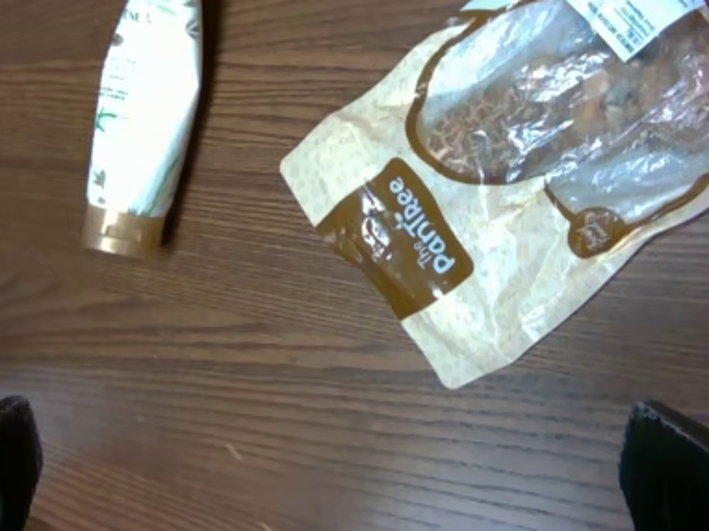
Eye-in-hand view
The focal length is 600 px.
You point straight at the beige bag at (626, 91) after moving 126 millimetres right and 12 millimetres up.
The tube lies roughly 306 millimetres from the fingertips.
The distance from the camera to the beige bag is 253 millimetres.
